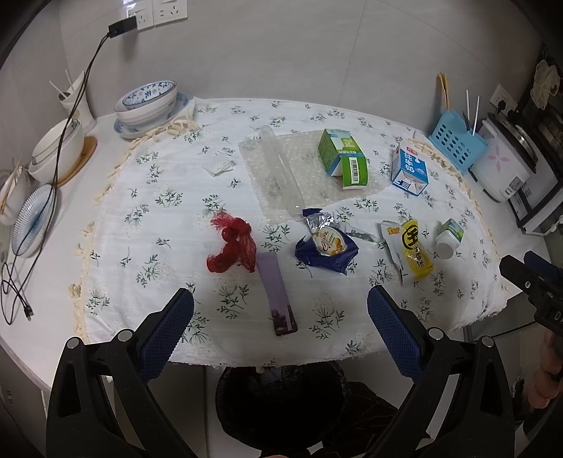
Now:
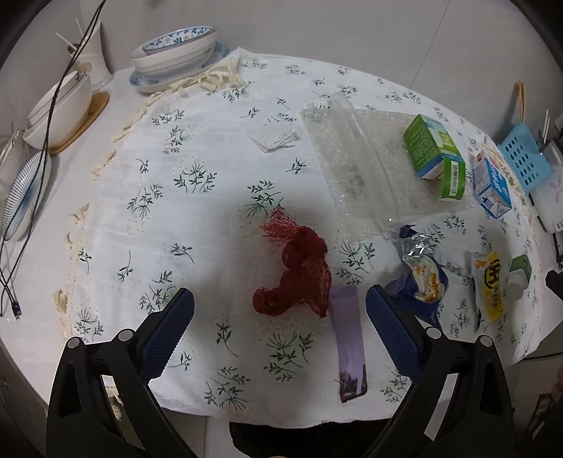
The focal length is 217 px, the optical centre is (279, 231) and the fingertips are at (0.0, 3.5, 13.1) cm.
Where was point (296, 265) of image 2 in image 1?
[231, 240]
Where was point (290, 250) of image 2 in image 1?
[228, 232]
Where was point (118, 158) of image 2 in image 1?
[114, 189]
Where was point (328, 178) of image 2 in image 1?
[255, 187]
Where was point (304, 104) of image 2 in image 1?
[242, 138]
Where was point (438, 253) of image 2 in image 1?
[345, 225]
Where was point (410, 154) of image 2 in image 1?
[322, 160]
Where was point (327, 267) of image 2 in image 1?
[252, 240]
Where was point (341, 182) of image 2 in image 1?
[264, 189]
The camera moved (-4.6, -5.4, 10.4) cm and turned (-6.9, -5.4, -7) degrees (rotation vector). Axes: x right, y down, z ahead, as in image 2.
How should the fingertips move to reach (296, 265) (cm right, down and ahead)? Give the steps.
In image 1: (231, 240)
Lens distortion: small
Without the rotation = (231, 240) rotated by (6.9, 5.4, 7) degrees = (253, 209)
Disparity in y = 209 - 265 = -56 px
Pixels from centre = 209 - 231 = -22 px
Depth = (focal length * move down - pixels from centre * move ahead) / disparity = (217 * (-5.4) - (-22) * 10.4) / (-56) = (-1171.8 - (-228.8)) / (-56) = -943 / (-56) = 16.8 cm
Right of the camera = (x - centre x) * depth / focal length = (296 - 279) * 16.8 / 217 = 1.3 cm
Down from the camera = (y - centre y) * depth / focal length = (265 - 231) * 16.8 / 217 = 2.6 cm
Offset = (right, down, depth) - fingertips = (1.3, 2.6, 16.8) - (0.0, 3.5, 13.1) = (1.3, -0.9, 3.7) cm
Would the fingertips close on that exact spot? no
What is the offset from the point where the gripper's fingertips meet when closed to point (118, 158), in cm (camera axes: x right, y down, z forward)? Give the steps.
In image 1: (114, 189)
Lens distortion: too large to triangulate
Depth by eye ~ 20.5 cm
Right of the camera ~ -20.3 cm
Down from the camera ~ -9.2 cm
Offset = (right, down, depth) - fingertips = (-20.3, -9.2, 20.5) - (0.0, 3.5, 13.1) = (-20.3, -12.7, 7.4) cm
Would the fingertips close on that exact spot? no
